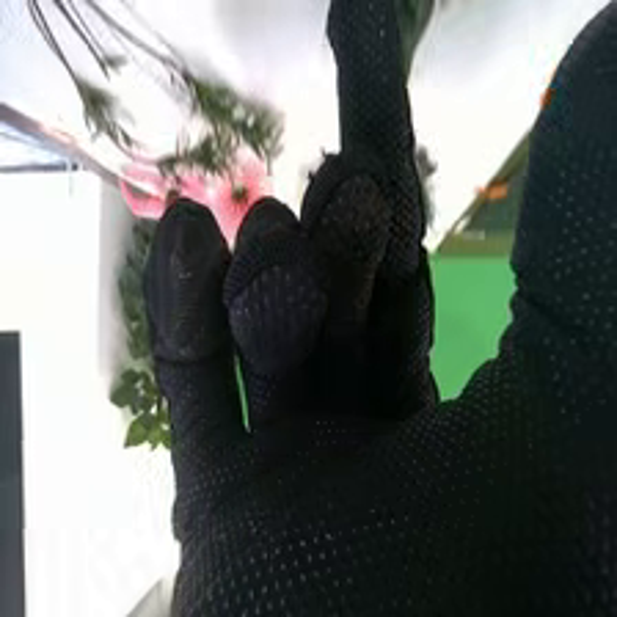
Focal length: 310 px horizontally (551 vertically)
<question>Please report the distance between the lens and the point at (480, 331).
A) 1146 mm B) 292 mm C) 578 mm</question>
<answer>A</answer>
<question>From this vantage point, how far off is the point at (475, 326)?
A) 1148 mm B) 1881 mm C) 3083 mm D) 5053 mm</question>
<answer>A</answer>
<question>From this vantage point, how far off is the point at (450, 323)?
A) 1164 mm B) 810 mm C) 1674 mm D) 2406 mm</question>
<answer>A</answer>
<question>Can you estimate how far the point at (450, 323) is from the point at (475, 326)?
A) 227 mm B) 87 mm C) 140 mm</question>
<answer>B</answer>
